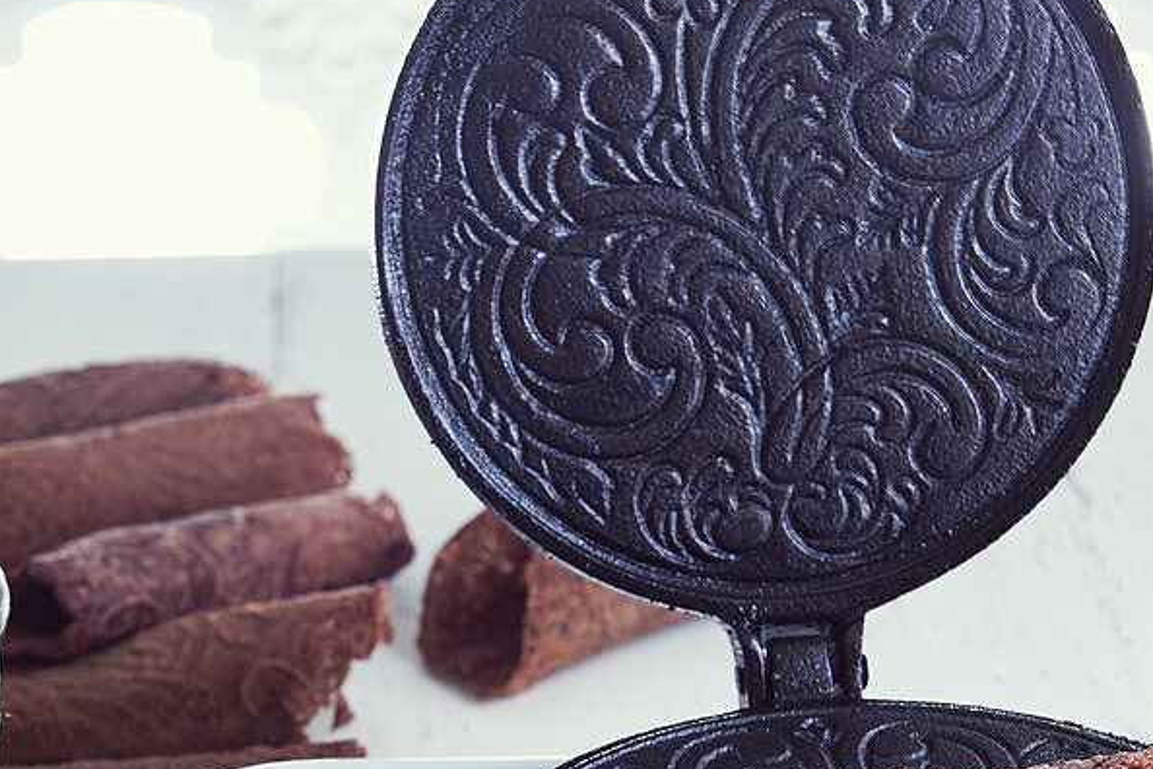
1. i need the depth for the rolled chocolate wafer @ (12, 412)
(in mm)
roughly 1009 millimeters
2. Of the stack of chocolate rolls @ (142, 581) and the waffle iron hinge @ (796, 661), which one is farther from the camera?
the stack of chocolate rolls
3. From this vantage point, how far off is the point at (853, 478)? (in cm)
roughly 73.8 centimeters
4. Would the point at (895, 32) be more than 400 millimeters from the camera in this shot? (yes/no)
yes
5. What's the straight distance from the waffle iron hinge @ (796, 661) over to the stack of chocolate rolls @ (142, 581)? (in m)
roughly 0.226 meters
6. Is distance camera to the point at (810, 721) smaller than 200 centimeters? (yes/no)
yes
